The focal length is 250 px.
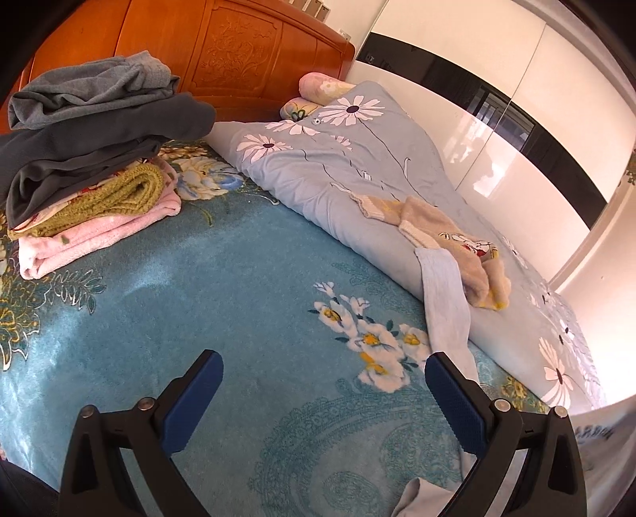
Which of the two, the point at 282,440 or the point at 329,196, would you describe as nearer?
the point at 282,440

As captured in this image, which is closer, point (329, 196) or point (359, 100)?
point (329, 196)

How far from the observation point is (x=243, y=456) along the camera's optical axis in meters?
0.175

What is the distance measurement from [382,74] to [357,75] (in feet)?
0.620

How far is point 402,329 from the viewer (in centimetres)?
37.1

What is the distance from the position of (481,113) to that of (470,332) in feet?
15.487

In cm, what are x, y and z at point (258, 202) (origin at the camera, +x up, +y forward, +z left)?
(15.8, 46.7, 12.8)

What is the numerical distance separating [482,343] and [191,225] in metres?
0.576

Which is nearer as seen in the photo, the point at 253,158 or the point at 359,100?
the point at 253,158

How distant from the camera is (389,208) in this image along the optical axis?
55.6 centimetres

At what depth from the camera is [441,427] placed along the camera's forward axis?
261 mm

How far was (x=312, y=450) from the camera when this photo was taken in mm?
202

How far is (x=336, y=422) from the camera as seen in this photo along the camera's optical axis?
234 millimetres

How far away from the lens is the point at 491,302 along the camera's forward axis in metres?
0.448

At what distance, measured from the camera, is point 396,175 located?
2.593ft

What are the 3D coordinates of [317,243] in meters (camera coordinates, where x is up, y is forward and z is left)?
(0.067, 0.443, 0.009)

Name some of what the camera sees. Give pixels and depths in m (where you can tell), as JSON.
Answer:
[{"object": "teal floral bedspread", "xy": [223, 302], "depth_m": 0.287}, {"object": "wooden headboard", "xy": [239, 52]}, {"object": "beige sweater", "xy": [449, 239], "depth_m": 0.492}, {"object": "blue daisy quilt", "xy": [358, 151], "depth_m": 0.718}]

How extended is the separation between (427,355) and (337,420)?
0.627 ft
